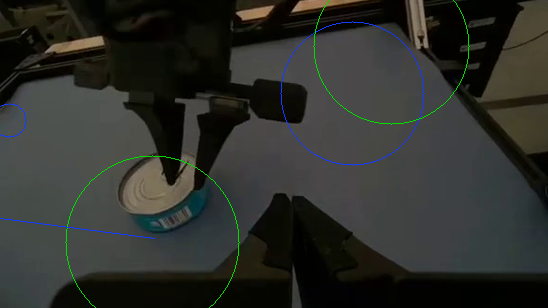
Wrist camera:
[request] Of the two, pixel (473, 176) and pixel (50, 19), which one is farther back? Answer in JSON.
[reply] {"answer": "pixel (50, 19)"}
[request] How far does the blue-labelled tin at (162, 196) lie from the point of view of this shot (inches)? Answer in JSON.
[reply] {"answer_in": 11.5}
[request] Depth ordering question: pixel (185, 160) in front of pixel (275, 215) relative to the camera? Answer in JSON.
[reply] {"answer": false}
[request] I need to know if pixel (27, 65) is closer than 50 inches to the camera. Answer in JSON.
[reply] {"answer": true}
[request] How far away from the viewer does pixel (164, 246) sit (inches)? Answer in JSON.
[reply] {"answer_in": 11.4}
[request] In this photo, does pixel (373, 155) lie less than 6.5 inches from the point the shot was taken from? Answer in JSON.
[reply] {"answer": false}
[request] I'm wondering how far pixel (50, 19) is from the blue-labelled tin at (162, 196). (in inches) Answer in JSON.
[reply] {"answer_in": 156.0}
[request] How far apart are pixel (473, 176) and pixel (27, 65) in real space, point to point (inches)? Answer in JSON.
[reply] {"answer_in": 31.7}
